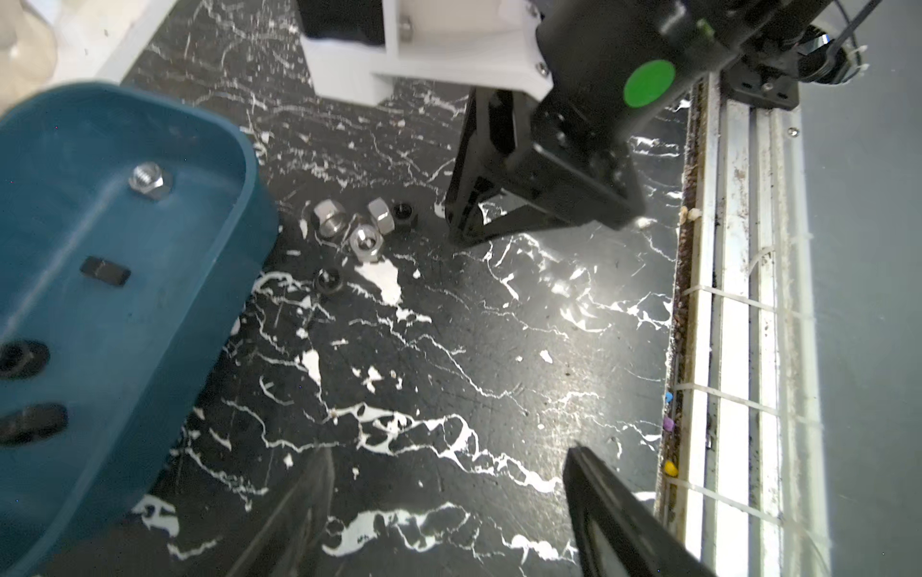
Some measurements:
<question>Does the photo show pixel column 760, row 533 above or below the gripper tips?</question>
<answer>below</answer>
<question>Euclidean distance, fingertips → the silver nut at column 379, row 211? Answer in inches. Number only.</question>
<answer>7.0</answer>
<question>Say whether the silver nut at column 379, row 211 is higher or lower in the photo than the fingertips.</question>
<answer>higher</answer>
